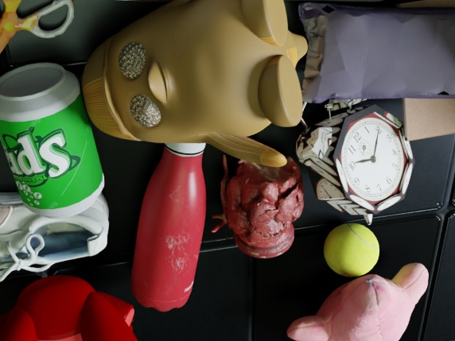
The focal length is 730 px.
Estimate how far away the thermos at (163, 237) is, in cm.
80.4
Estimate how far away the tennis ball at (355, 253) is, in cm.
88.3
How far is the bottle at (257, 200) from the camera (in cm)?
81.0
